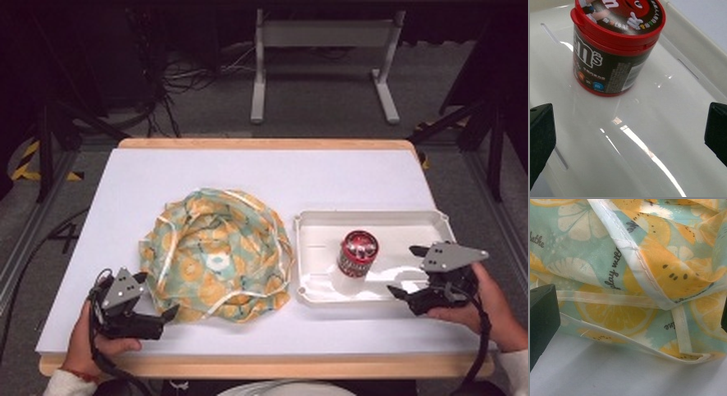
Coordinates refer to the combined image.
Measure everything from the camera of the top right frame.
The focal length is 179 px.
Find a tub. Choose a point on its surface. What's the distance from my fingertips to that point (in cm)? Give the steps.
Where the fingertips would meet: at (628, 108), depth ≈ 11.2 cm
Tub: at (617, 45), depth ≈ 11.6 cm
Ahead = object depth - fingertip depth = 11.6 - 11.2 = 0.4 cm
Right of the fingertips ≈ -0.7 cm
Down from the fingertips ≈ -4.1 cm
Straight-line distance = sqrt(ahead^2 + right^2 + down^2) = sqrt(0.4^2 + (-0.7)^2 + (-4.1)^2) = 4.2 cm
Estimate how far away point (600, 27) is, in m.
0.110
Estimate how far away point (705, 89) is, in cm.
21.3
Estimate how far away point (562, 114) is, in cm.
15.8
